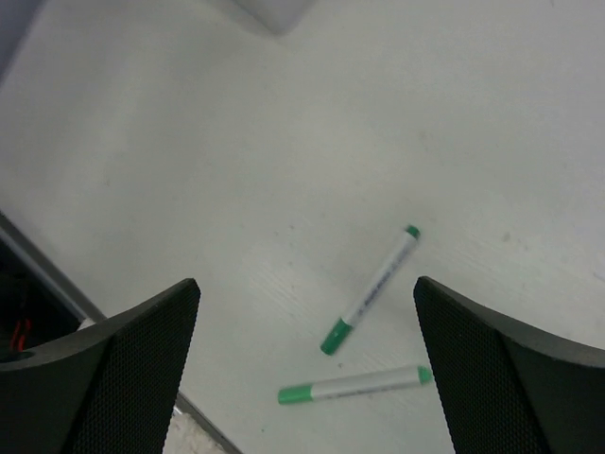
(1) In this image, which is closer: pixel (x=522, y=95) or pixel (x=39, y=355)? Reply in plain English.
Solution: The nearer to the camera, of pixel (x=522, y=95) and pixel (x=39, y=355), is pixel (x=39, y=355).
(2) Camera-to-flatter marker seen at (x=350, y=385) range? (Unit: millimeters) Reply in plain English.
Solution: The flatter marker seen at (x=350, y=385) is at a depth of 287mm.
(3) From the camera's point of view, is pixel (x=543, y=252) or pixel (x=354, y=102) farther away? Reply in plain English.
Solution: For pixel (x=354, y=102) versus pixel (x=543, y=252), the deeper object is pixel (x=354, y=102).
(4) how far is the flatter marker seen at (x=350, y=385) from the slanted marker seen at (x=374, y=288) in real life
(Unit: millimeters) Reply in plain English.
Solution: The 3D distance between the slanted marker seen at (x=374, y=288) and the flatter marker seen at (x=350, y=385) comes to 78mm.
(5) Report the depth value at the slanted marker seen at (x=374, y=288). (Unit: millimeters) Reply in plain English.
Solution: In camera coordinates, the slanted marker seen at (x=374, y=288) has a depth of 290mm.
(6) What's the straight distance from pixel (x=543, y=252) over to pixel (x=352, y=326)? (Unit: millimeters) Reply in plain English.
Solution: A string stretched from pixel (x=543, y=252) to pixel (x=352, y=326) would measure 149mm.
(7) From the camera, how far is pixel (x=363, y=247)? (Unit: millimeters) Reply in plain English.
Solution: The photo places pixel (x=363, y=247) at a depth of 304mm.
